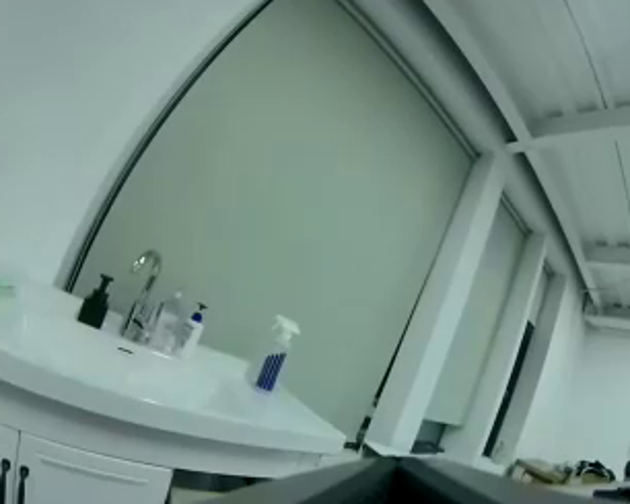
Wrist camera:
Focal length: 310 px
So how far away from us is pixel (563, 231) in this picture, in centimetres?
It's about 247.0 centimetres away.
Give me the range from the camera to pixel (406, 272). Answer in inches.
Maybe 67.9 inches.
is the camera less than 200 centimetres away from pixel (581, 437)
no
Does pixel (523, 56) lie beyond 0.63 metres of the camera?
yes
